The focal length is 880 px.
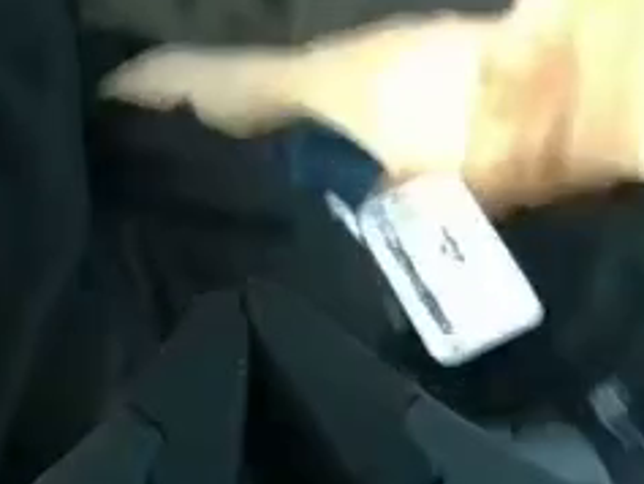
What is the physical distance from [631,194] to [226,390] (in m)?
0.244

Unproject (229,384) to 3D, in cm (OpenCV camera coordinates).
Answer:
(-0.8, 1.2, 7.6)

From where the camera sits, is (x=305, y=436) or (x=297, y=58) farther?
(x=297, y=58)

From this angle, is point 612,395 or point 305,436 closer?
point 305,436

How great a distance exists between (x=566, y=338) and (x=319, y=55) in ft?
0.372

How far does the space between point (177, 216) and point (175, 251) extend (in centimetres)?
1.2

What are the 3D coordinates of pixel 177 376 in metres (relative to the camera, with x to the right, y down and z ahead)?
(-0.013, 0.012, 0.077)

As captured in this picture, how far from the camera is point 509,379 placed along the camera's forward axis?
0.914ft

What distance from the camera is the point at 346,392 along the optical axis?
0.252ft

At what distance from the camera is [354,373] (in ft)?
0.266

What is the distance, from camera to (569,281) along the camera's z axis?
0.284 m

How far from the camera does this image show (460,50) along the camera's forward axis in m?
0.290

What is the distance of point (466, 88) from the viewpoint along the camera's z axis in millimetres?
293

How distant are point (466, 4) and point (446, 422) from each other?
21.3 cm

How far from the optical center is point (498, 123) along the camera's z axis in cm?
29.9

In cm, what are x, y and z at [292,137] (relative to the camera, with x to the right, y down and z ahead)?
(-1.0, -3.1, 26.4)

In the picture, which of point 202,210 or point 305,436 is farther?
point 202,210

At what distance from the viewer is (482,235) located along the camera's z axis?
10.75 inches

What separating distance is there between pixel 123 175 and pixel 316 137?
63mm

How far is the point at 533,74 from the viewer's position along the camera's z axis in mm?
299

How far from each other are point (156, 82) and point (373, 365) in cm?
19.8
